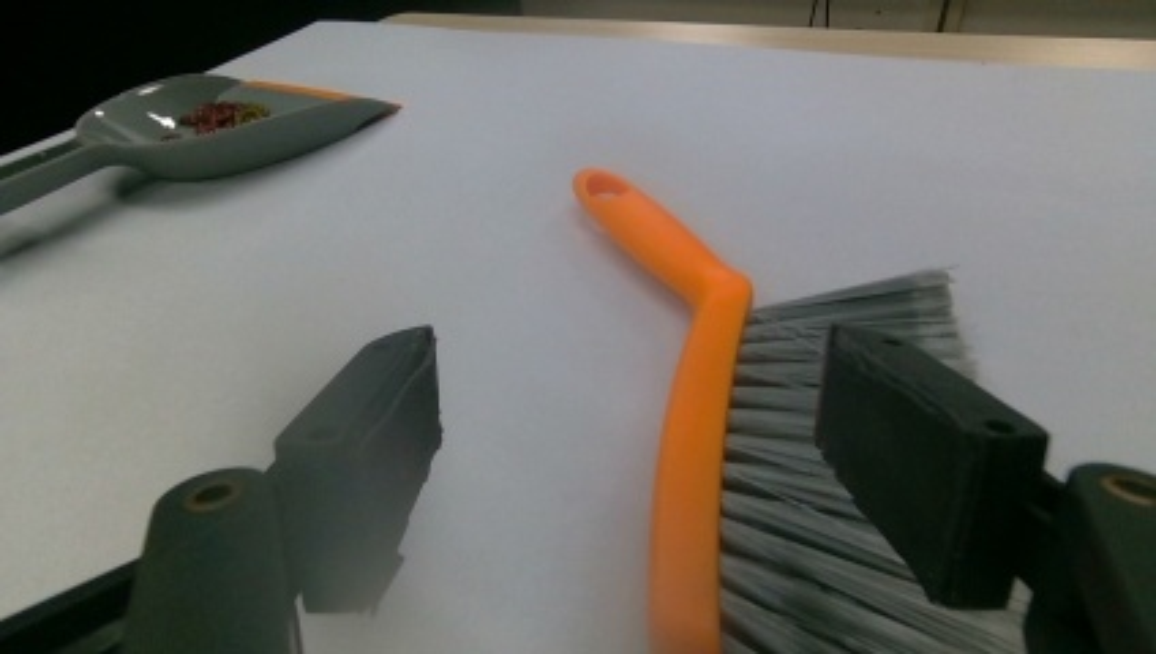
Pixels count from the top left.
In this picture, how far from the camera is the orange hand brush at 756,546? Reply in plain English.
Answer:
141 mm from the camera.
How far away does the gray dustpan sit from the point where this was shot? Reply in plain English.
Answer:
It's 421 mm away.
